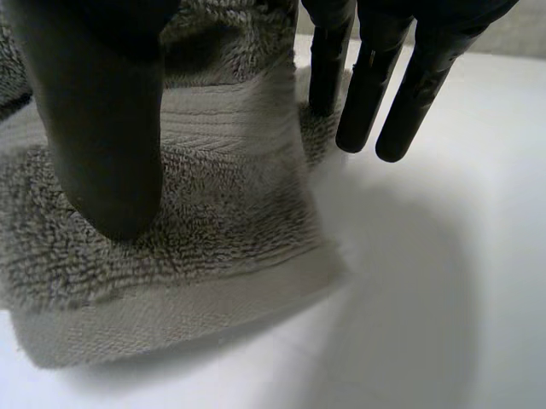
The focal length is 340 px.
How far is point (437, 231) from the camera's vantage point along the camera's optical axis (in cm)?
16.1

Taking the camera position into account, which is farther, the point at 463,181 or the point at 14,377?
the point at 463,181

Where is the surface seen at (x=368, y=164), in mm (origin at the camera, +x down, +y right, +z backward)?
(-23, 63, -213)

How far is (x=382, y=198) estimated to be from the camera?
18.5 centimetres

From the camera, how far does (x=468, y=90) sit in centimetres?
34.2

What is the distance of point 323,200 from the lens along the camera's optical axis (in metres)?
0.184

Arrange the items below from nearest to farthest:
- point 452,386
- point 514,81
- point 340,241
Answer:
point 452,386, point 340,241, point 514,81

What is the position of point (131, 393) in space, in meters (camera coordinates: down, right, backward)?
(0.062, -0.045, -0.107)

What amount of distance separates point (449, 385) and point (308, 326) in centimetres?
4.8

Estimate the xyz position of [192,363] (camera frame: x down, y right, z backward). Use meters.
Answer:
(0.055, -0.027, -0.114)

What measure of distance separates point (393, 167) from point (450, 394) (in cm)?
13.6

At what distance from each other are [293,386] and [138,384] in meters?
0.050

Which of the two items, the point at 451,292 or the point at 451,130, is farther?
the point at 451,130

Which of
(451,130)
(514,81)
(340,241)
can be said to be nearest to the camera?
(340,241)

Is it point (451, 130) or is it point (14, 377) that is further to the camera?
point (451, 130)

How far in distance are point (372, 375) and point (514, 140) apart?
22.0cm

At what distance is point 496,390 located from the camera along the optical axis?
0.341ft

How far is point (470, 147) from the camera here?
23.1cm

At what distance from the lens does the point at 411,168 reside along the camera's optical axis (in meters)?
0.210

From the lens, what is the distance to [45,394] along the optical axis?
0.107 m

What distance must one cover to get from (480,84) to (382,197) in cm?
26.9

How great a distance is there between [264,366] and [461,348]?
6.9 cm

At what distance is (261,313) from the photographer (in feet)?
0.406
